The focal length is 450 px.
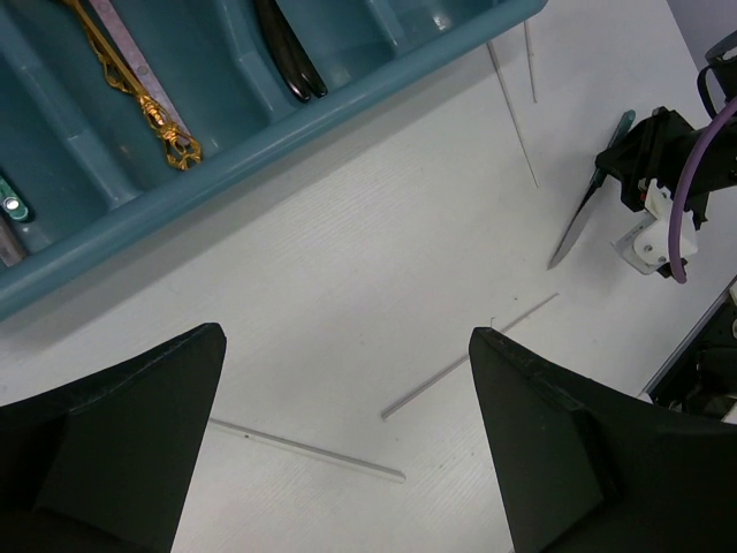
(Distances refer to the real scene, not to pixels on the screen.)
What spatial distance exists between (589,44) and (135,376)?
59.9 centimetres

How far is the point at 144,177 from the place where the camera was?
1.034ft

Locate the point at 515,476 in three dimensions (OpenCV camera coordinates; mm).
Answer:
(37, 47, 110)

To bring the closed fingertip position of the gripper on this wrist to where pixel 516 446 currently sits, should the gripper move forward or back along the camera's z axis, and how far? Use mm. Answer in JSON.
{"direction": "back", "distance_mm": 40}

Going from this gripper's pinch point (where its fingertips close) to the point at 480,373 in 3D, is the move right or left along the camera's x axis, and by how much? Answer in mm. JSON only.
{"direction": "right", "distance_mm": 42}

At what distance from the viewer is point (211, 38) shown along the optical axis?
1.008 ft

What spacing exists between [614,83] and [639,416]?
0.582 m

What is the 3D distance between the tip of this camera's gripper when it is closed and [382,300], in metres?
0.249

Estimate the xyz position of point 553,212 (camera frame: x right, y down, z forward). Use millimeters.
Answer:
(203, -76, 481)

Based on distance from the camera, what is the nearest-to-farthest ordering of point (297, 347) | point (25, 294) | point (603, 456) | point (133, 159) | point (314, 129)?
point (603, 456) → point (25, 294) → point (314, 129) → point (133, 159) → point (297, 347)

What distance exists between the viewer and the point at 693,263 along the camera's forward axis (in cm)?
57.1

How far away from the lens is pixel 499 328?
1.463ft

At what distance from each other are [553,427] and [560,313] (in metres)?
0.426

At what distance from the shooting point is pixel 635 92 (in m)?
0.542

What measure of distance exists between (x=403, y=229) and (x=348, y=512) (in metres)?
0.248

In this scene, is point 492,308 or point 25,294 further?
point 492,308

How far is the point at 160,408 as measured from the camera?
10.5cm

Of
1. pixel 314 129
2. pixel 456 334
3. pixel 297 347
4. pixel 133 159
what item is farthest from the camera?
pixel 456 334

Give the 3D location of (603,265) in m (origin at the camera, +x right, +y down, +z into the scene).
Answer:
(0.272, -0.020, 0.507)

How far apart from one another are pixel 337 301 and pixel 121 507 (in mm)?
296

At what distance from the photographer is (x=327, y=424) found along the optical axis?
0.373 meters

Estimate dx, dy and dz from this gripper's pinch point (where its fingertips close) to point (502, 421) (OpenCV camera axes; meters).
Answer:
(0.042, 0.020, -0.030)

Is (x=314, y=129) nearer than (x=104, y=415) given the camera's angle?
No

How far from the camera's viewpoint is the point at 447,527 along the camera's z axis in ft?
1.354

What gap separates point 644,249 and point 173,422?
39.6 centimetres

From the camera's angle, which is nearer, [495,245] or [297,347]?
[297,347]

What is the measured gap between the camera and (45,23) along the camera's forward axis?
0.979ft
